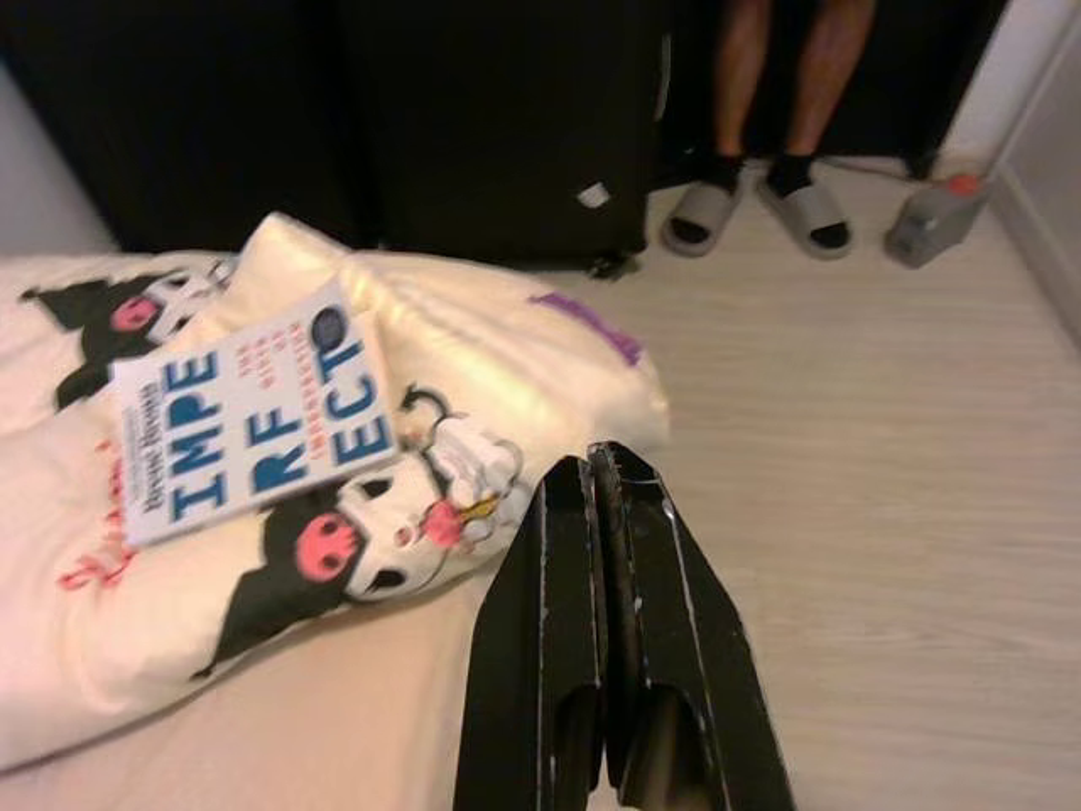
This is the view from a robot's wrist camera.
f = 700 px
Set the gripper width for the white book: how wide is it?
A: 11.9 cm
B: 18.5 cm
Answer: B
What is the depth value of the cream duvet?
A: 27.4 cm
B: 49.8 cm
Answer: B
